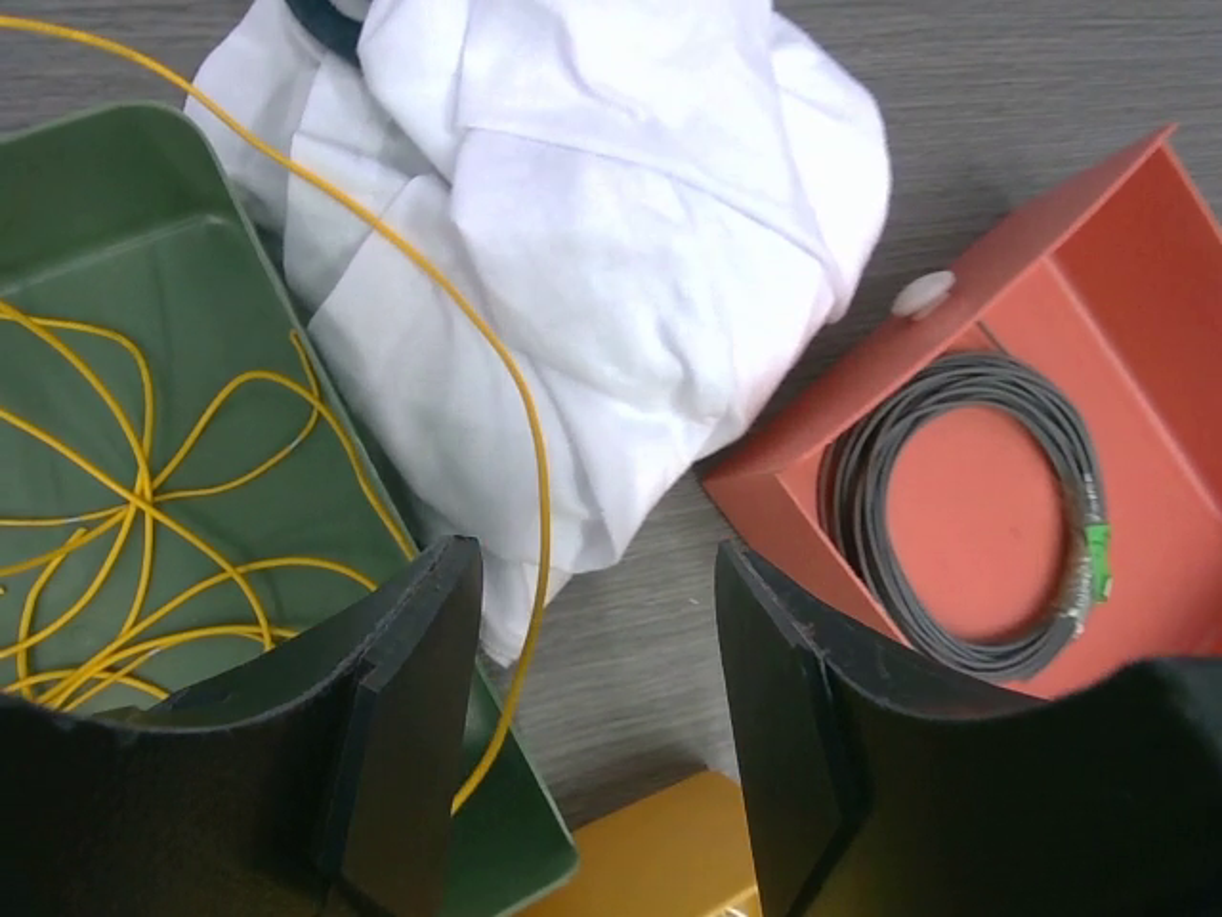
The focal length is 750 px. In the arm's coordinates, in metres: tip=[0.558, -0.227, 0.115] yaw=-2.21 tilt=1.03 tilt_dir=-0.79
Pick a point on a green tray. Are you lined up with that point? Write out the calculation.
Green tray: at (125, 230)
Going straight down, the gripper lands at: (552, 556)
Error right in the image ~ -0.114 m
Error up in the image ~ 0.088 m
Image right, in the arm's axes = (cos(yaw), sin(yaw)) = (cos(-2.21), sin(-2.21)) = (-0.597, -0.803)
Image up, in the arm's axes = (-sin(yaw), cos(yaw)) = (0.803, -0.597)
Move = error right * image right + error up * image up = -0.114 * (-0.597, -0.803) + 0.088 * (0.803, -0.597) = (0.139, 0.039) m
Target = tip + move = (0.558, -0.227) + (0.139, 0.039) = (0.697, -0.188) m
Distance to move = sqrt(0.139**2 + 0.039**2) = 0.144 m
Lined up (within 0.02 m)? 0.144 >= 0.02, so no
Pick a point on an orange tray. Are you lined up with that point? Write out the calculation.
Orange tray: at (1096, 281)
Going straight down, the gripper lands at: (552, 556)
Error right in the image ~ 0.221 m
Error up in the image ~ 0.108 m
Image right, in the arm's axes = (cos(yaw), sin(yaw)) = (cos(-2.21), sin(-2.21)) = (-0.597, -0.803)
Image up, in the arm's axes = (-sin(yaw), cos(yaw)) = (0.803, -0.597)
Move = error right * image right + error up * image up = 0.221 * (-0.597, -0.803) + 0.108 * (0.803, -0.597) = (-0.045, -0.242) m
Target = tip + move = (0.558, -0.227) + (-0.045, -0.242) = (0.513, -0.469) m
Distance to move = sqrt((-0.045)**2 + (-0.242)**2) = 0.246 m
Lined up (within 0.02 m)? 0.246 >= 0.02, so no
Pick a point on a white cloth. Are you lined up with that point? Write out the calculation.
White cloth: at (646, 182)
Going straight down, the gripper lands at: (552, 556)
Error right in the image ~ 0.017 m
Error up in the image ~ 0.093 m
Image right, in the arm's axes = (cos(yaw), sin(yaw)) = (cos(-2.21), sin(-2.21)) = (-0.597, -0.803)
Image up, in the arm's axes = (-sin(yaw), cos(yaw)) = (0.803, -0.597)
Move = error right * image right + error up * image up = 0.017 * (-0.597, -0.803) + 0.093 * (0.803, -0.597) = (0.065, -0.069) m
Target = tip + move = (0.558, -0.227) + (0.065, -0.069) = (0.623, -0.296) m
Distance to move = sqrt(0.065**2 + (-0.069)**2) = 0.095 m
Lined up (within 0.02 m)? 0.095 >= 0.02, so no
